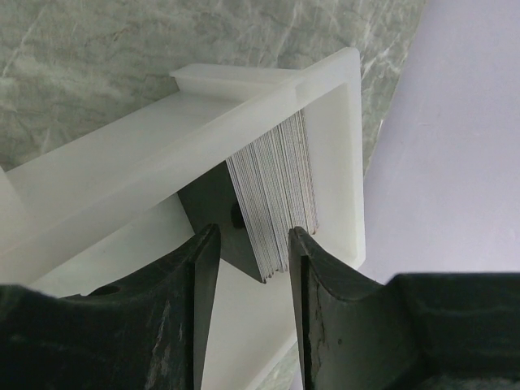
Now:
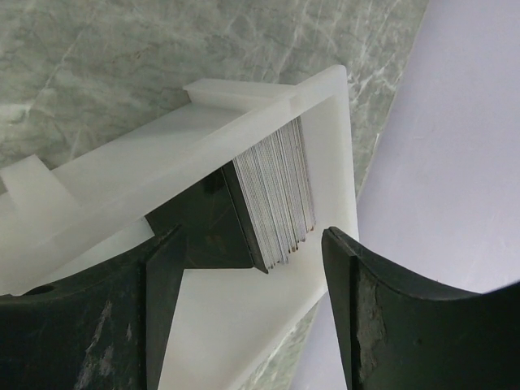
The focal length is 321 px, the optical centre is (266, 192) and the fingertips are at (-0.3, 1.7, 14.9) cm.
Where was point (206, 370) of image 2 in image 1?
out of view
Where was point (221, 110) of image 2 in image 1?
[214, 100]
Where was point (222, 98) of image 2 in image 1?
[215, 86]
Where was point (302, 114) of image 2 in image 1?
[309, 104]
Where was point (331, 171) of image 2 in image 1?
[338, 167]
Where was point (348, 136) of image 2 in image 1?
[359, 129]
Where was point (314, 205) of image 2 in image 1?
[317, 205]
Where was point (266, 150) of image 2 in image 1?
[266, 147]
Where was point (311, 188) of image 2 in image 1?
[314, 186]
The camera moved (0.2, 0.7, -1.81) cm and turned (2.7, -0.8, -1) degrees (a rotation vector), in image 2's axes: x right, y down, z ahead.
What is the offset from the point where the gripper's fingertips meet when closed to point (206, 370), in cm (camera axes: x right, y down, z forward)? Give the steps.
In image 1: out of view, so can't triangulate
Estimated depth ≈ 15.1 cm
Right of the camera = (x − centre x) × depth ÷ focal length = (206 − 266) × 15.1 ÷ 321 = -2.8 cm
Down from the camera = (y − centre y) × depth ÷ focal length = (370 − 192) × 15.1 ÷ 321 = 8.4 cm
From the fingertips = (right, down, depth) − fingertips = (-2.8, 8.4, 15.1) − (-0.3, 1.7, 14.9) = (-2.5, 6.7, 0.2) cm
Between the fingers? no
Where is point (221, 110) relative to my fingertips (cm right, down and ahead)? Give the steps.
In image 1: (214, 100)
Lens distortion: small
Without the rotation = (214, 100) rotated by (-2.7, 0.8, 1) degrees = (221, 116)
Parallax in y = 116 − 110 = 6 px, too small to triangulate
Estimated depth ≈ 15.0 cm
Right of the camera = (x − centre x) × depth ÷ focal length = (221 − 266) × 15.0 ÷ 321 = -2.1 cm
Down from the camera = (y − centre y) × depth ÷ focal length = (110 − 192) × 15.0 ÷ 321 = -3.8 cm
From the fingertips = (right, down, depth) − fingertips = (-2.1, -3.8, 15.0) − (-0.3, 1.7, 14.9) = (-1.8, -5.5, 0.1) cm
Between the fingers? no
